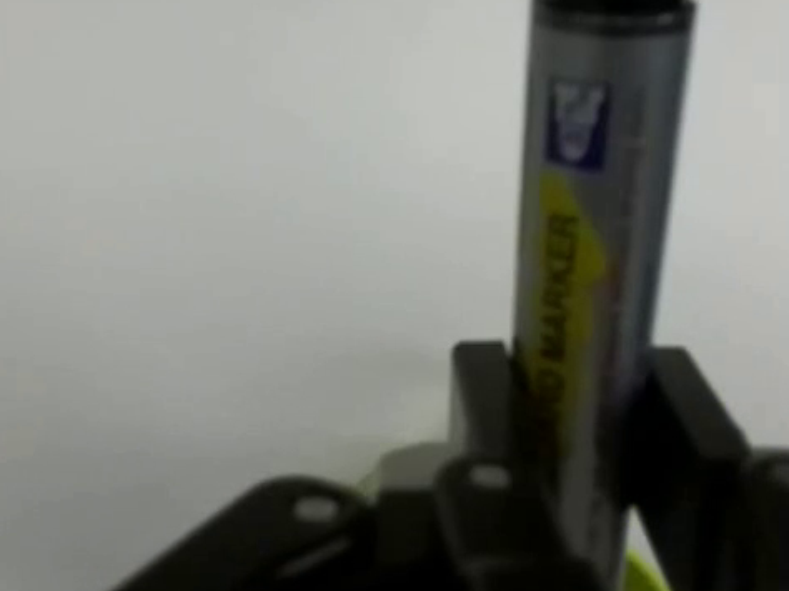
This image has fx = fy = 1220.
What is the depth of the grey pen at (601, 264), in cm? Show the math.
Actual size ≈ 1.7 cm
Endpoints: (517, 254), (659, 271)
Size in the image = √((659 − 517)² + (271 − 254)²) = 143 px
Distance from the camera = focal length × actual size / size in the image = 1220 × 1.7 / 143 = 14.5 cm
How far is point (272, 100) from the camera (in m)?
0.382
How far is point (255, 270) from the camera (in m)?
0.386
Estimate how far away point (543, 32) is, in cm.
13.8
